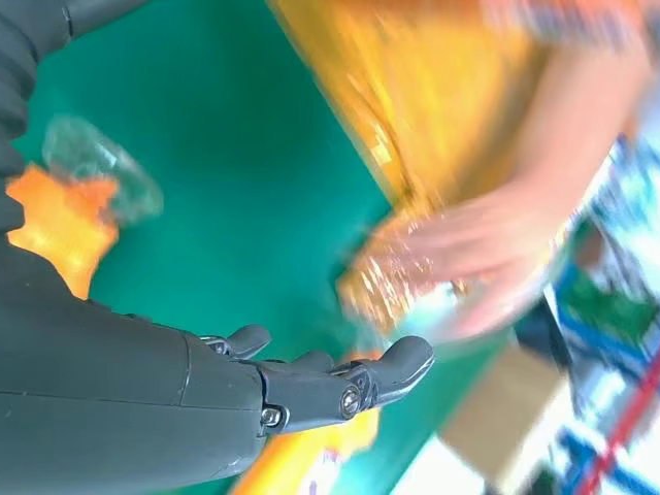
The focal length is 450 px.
Q: camera to the spot at x=278, y=41 longer than camera to the spot at x=352, y=188?
A. No
B. Yes
A: A
Q: Tell which is farther away: the spot at x=257, y=53 or the spot at x=335, y=165.
A. the spot at x=335, y=165
B. the spot at x=257, y=53
A: A
Q: Determine whether the spot at x=325, y=248 or the spot at x=185, y=165 is closer to the camera.
A. the spot at x=185, y=165
B. the spot at x=325, y=248
A: A
